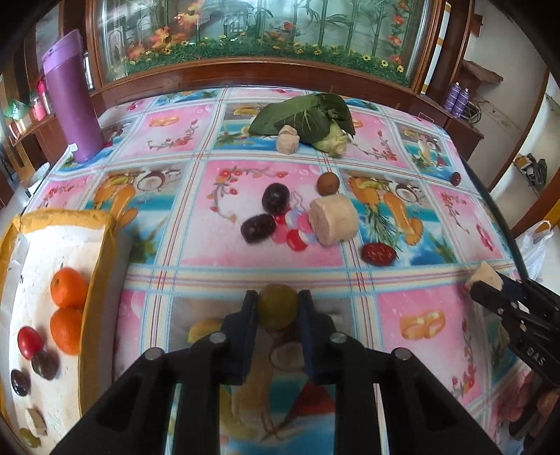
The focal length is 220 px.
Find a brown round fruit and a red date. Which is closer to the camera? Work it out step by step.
Brown round fruit: pixel (328, 183), depth ≈ 18.2 cm
Red date: pixel (379, 254), depth ≈ 15.0 cm
Comparison: 15.0 < 18.2
Closer to the camera: red date
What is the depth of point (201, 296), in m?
0.134
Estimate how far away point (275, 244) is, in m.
0.162
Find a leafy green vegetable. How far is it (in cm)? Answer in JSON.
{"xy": [308, 119], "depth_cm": 21.6}
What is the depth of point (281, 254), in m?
0.157
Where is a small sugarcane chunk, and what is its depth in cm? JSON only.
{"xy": [287, 139], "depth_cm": 21.9}
